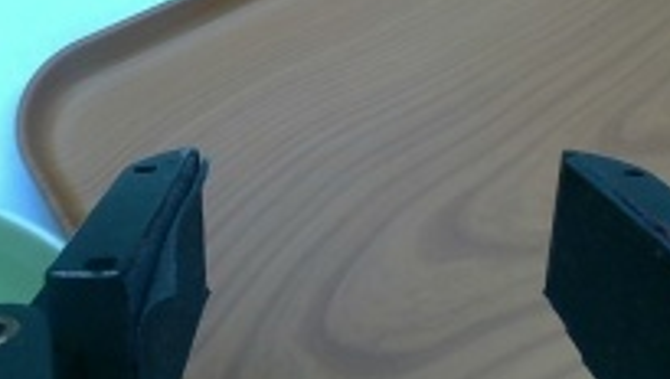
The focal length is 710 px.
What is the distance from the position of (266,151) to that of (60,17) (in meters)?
0.089

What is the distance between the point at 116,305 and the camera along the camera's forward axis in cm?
7.2

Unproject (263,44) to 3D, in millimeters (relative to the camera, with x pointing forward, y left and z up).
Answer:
(249, 26, 52)

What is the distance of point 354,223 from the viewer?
22.3cm

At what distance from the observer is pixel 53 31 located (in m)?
0.241

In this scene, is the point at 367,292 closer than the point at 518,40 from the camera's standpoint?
Yes

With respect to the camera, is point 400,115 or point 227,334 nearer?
point 227,334

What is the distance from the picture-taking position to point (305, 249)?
0.712 ft

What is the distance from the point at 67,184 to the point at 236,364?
76 mm

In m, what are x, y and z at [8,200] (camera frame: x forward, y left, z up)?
(0.212, 0.099, -0.003)

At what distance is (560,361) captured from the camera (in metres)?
0.213

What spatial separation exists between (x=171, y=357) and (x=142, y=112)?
0.158 metres

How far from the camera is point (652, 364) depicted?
8.2 centimetres

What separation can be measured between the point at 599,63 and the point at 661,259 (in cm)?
20.3

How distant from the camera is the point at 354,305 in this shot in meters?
0.211

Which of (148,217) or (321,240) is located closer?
(148,217)

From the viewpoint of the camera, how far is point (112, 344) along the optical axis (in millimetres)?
73

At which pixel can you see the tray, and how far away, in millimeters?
[469, 106], 249 millimeters
